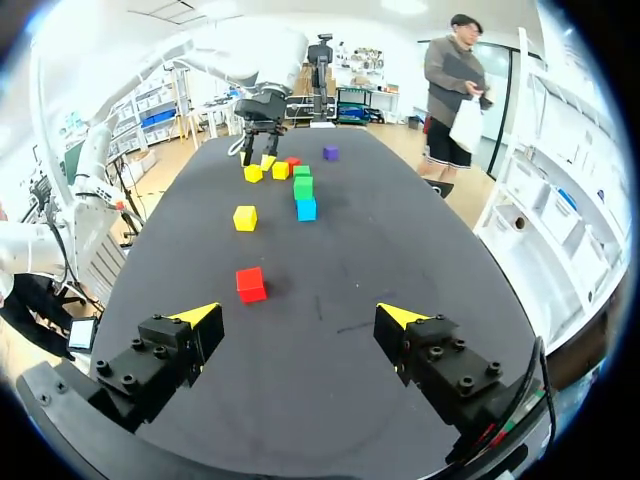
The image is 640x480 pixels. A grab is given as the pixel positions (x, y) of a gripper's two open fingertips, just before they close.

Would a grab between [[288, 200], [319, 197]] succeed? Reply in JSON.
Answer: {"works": true}

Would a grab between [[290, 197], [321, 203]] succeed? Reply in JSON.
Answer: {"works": true}

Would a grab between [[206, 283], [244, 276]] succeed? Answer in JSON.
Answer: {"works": false, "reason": "finger_hits_object"}

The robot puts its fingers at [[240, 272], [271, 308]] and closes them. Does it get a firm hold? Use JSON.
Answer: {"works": true}

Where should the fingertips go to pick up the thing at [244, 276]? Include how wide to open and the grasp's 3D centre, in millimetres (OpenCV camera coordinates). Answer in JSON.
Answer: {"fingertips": [[233, 293], [273, 285]], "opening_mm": 52, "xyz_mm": [-66, 71, 252]}

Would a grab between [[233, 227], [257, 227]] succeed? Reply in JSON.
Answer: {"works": true}

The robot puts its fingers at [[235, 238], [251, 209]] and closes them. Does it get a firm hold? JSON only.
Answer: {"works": true}

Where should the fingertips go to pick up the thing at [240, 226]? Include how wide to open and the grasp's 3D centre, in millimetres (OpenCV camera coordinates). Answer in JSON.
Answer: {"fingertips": [[232, 222], [261, 222]], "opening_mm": 53, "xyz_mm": [-100, -16, 347]}

